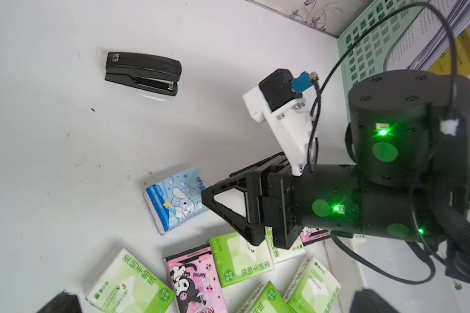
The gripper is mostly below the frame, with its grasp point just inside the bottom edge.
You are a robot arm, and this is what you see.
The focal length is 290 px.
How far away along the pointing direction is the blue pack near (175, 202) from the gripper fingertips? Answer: 0.21 metres.
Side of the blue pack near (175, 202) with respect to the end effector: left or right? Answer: Left.
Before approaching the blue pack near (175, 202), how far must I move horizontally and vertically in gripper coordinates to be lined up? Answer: 0.05 metres left, 0.13 metres down.
